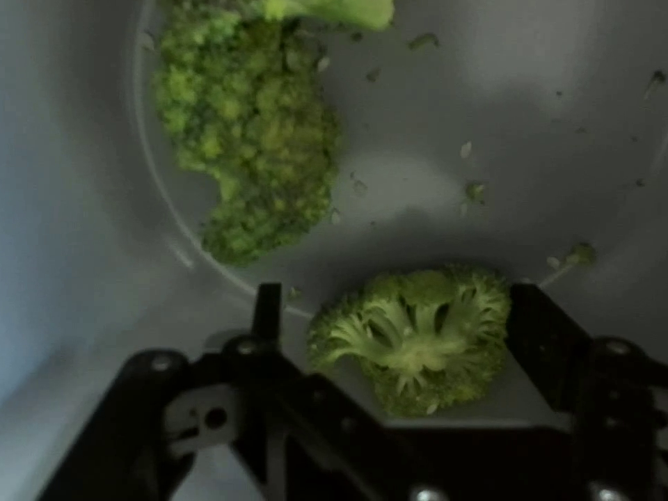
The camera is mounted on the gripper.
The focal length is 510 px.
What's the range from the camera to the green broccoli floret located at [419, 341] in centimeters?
16.7
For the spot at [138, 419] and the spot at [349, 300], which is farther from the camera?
spot at [349, 300]
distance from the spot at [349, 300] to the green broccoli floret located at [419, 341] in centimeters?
2.8
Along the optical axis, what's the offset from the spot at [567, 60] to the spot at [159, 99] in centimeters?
-3.6
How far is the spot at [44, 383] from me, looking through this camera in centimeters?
11.9
